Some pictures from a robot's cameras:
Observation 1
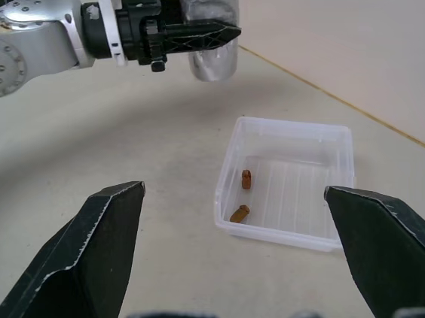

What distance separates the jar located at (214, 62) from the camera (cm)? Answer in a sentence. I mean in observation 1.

It's roughly 28.1 centimeters from the lens.

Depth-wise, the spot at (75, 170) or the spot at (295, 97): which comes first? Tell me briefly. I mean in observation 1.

the spot at (75, 170)

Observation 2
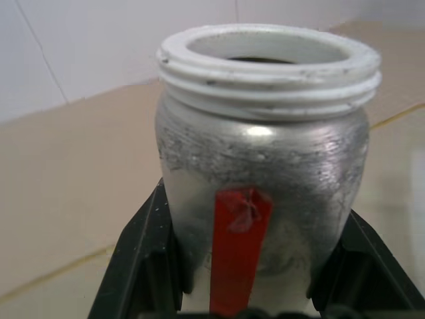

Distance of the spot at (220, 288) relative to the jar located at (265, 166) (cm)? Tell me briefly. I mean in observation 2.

About 3.3 centimeters, straight-line.

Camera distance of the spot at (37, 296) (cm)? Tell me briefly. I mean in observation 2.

17.1 centimeters or so.

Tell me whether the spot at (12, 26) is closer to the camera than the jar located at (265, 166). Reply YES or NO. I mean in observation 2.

NO.

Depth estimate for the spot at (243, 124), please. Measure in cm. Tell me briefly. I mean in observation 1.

Looks like 30.3 centimeters.

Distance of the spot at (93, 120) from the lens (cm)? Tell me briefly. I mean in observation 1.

Somewhere near 35.3 centimeters.

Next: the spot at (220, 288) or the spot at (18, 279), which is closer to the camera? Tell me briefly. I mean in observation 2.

The spot at (220, 288).

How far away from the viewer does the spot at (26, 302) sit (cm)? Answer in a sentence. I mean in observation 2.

That's 16.9 centimeters.

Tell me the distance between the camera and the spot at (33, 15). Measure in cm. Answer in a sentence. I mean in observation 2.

It's 41.2 centimeters away.

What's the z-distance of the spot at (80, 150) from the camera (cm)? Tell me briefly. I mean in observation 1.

About 32.3 centimeters from the camera.

